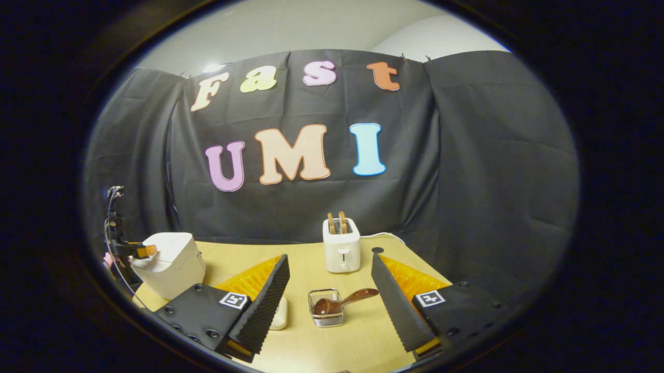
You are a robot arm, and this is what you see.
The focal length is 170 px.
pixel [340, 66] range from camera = 67.1 centimetres
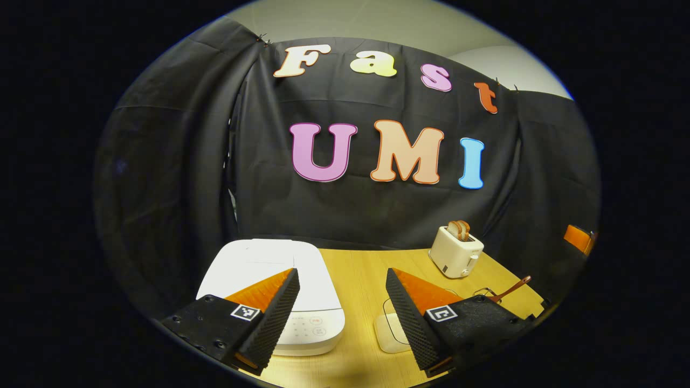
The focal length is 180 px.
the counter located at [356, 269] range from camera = 58.1 centimetres
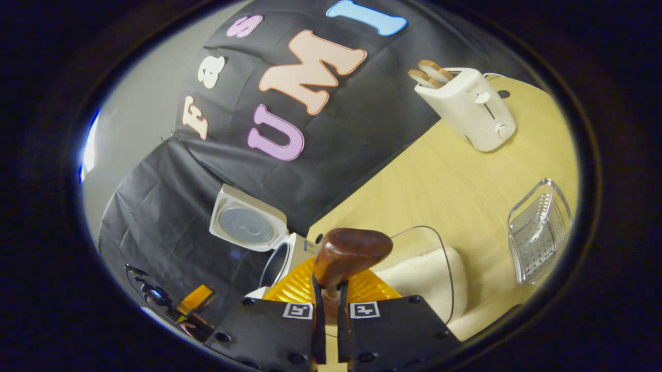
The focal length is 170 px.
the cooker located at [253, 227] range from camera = 47.3 centimetres
